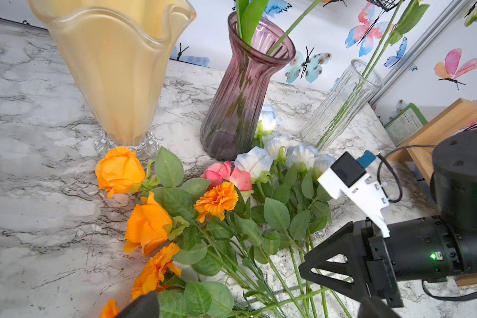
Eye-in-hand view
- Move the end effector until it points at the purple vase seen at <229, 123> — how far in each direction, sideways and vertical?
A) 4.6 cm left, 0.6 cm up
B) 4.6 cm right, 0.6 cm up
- A
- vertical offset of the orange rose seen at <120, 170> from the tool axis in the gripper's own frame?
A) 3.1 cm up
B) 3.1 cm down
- B
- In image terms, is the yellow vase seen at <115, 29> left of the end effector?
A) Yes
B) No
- A
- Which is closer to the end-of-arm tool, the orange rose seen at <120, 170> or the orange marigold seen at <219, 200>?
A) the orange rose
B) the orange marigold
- B
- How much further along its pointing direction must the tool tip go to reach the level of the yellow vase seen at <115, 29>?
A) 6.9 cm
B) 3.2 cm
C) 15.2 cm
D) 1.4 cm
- C
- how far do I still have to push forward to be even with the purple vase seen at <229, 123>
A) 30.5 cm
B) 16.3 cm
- A
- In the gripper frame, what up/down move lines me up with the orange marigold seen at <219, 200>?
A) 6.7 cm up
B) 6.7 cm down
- B
